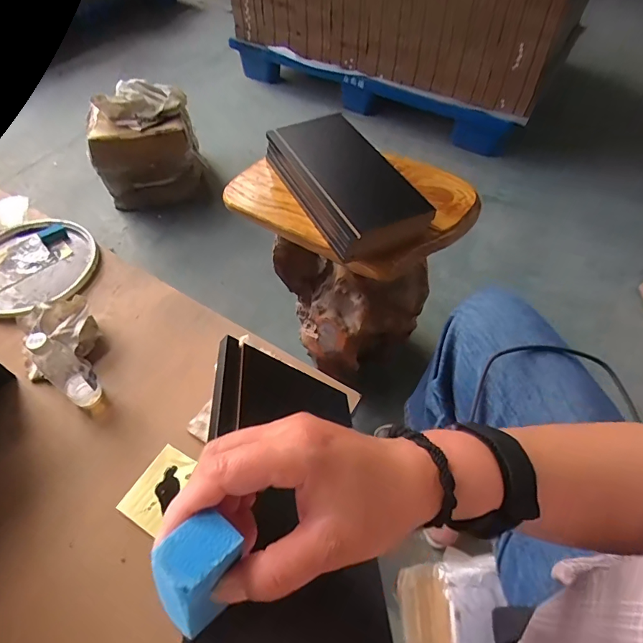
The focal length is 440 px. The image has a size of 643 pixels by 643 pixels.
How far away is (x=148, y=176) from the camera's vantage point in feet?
4.443

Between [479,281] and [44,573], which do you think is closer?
[44,573]

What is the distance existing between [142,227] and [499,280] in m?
1.109

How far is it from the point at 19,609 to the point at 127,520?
0.572 ft

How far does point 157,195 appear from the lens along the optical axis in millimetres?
1420

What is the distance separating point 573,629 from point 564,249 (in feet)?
4.479

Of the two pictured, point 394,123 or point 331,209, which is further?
point 394,123

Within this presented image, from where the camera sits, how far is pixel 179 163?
1.353 m

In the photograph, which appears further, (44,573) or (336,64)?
(336,64)

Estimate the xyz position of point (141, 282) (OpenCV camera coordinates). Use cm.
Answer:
(-41.7, -9.1, 101.7)

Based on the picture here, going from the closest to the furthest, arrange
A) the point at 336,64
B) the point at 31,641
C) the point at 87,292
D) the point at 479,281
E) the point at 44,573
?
1. the point at 31,641
2. the point at 44,573
3. the point at 87,292
4. the point at 479,281
5. the point at 336,64

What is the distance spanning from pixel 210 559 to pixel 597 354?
46.32 inches

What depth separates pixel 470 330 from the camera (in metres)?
0.535

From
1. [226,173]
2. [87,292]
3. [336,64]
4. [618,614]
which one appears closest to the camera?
[618,614]

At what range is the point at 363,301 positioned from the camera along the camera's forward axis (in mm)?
842

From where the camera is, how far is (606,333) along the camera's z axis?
1114 mm

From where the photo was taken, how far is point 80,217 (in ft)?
4.641

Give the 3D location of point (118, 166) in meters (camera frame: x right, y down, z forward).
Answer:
(-0.601, -0.461, 1.300)

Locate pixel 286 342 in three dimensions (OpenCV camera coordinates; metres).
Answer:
(-0.097, 0.059, 1.217)

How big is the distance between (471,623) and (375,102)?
173.7 cm

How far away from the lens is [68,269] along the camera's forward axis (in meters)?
1.045

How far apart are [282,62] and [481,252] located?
3.926 feet

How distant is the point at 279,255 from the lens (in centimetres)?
88.7
